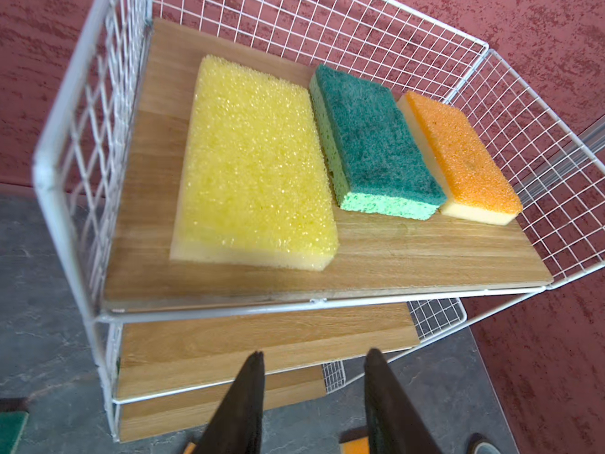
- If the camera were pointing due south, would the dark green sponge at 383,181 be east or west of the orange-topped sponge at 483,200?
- east
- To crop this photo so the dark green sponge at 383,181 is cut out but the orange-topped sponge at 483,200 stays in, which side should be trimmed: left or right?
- left
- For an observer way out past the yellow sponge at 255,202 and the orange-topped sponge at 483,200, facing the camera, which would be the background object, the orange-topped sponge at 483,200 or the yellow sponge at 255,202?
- the yellow sponge
